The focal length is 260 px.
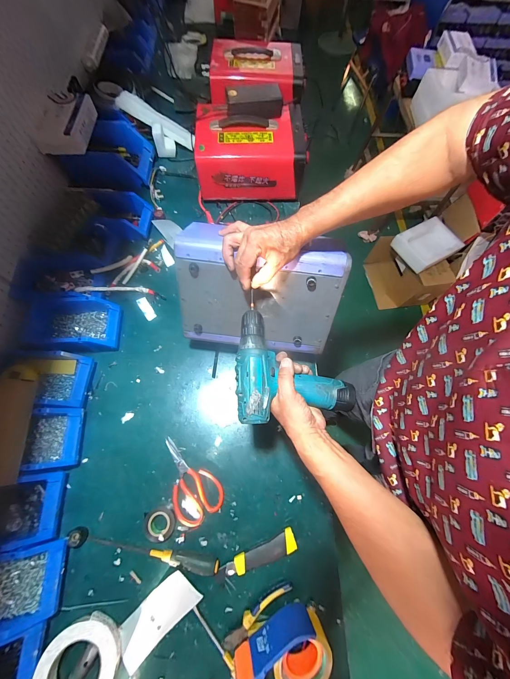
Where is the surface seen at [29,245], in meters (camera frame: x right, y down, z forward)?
(-0.546, -0.227, 0.620)

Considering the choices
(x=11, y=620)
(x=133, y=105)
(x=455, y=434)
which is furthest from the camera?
(x=133, y=105)

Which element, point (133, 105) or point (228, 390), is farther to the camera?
point (133, 105)

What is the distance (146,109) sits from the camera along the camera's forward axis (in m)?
0.809

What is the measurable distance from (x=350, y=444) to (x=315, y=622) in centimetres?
62.9

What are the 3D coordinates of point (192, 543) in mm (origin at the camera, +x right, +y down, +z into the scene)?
(-125, 411, 514)

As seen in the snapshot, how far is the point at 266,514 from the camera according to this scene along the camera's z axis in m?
0.532

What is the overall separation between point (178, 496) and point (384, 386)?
1.556 ft

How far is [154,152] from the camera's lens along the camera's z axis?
0.833 meters

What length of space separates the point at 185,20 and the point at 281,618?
2071mm

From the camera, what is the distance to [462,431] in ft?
0.677

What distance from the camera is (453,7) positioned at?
1624 mm

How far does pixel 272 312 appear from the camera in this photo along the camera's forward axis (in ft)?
1.722

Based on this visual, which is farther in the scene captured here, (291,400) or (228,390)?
(228,390)

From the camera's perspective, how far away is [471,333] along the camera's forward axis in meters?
0.219

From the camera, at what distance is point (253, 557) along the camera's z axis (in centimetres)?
50.4

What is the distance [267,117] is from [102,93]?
56.9 cm

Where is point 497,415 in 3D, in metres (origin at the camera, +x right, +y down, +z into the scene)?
(0.170, 0.054, 0.180)

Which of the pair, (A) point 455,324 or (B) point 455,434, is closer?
(B) point 455,434

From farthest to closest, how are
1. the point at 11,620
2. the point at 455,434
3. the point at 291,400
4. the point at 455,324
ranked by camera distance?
the point at 11,620
the point at 291,400
the point at 455,324
the point at 455,434

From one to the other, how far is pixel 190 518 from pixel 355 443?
0.730 meters

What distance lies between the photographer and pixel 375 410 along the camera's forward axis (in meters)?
0.392

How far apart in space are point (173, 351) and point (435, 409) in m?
0.555
